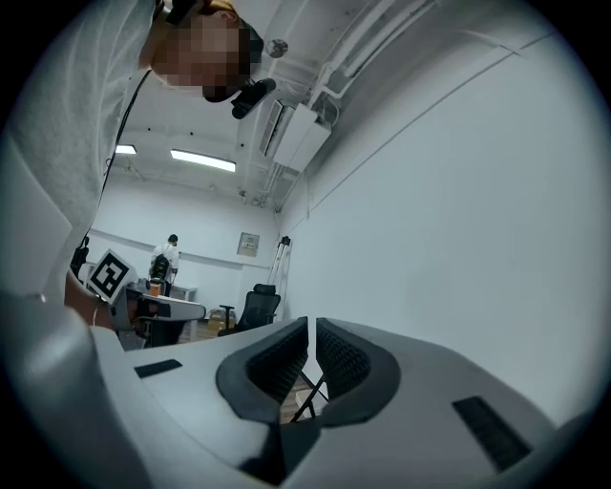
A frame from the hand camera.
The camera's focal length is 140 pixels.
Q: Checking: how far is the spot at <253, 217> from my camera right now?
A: 12.1 feet.
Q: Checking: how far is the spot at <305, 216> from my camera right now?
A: 7.4 feet.
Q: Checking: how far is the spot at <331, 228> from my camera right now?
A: 4.9 feet.
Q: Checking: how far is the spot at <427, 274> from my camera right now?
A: 1.9 feet.
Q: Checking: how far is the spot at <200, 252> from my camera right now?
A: 9.8 feet.
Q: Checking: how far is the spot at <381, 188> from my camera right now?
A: 3.2 feet.
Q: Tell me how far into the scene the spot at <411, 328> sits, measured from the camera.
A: 1.9 feet.
